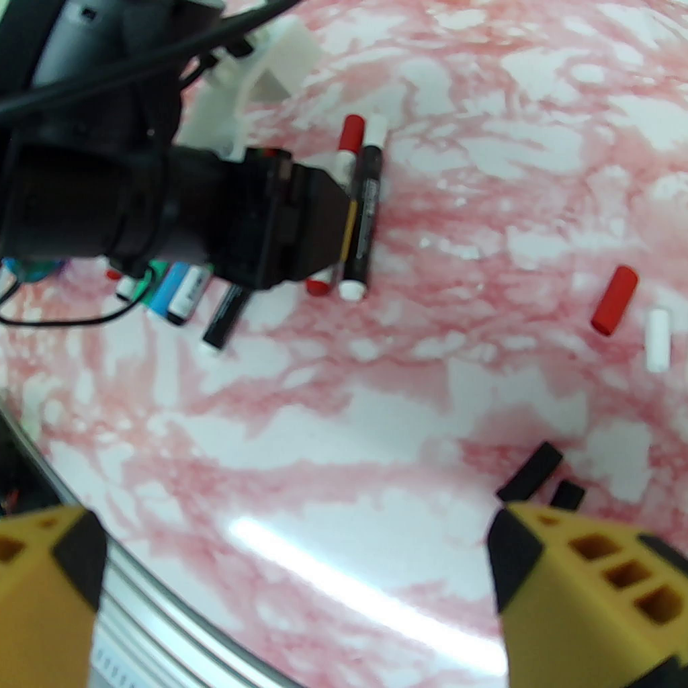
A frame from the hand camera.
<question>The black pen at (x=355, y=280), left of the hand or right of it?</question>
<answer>right</answer>
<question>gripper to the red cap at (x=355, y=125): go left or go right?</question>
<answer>right</answer>
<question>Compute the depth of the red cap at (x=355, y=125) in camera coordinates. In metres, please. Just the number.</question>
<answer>0.305</answer>
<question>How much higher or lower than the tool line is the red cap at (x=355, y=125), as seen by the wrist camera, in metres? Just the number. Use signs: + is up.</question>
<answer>0.075</answer>
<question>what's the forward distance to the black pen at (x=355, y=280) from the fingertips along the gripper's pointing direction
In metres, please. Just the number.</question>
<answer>0.190</answer>
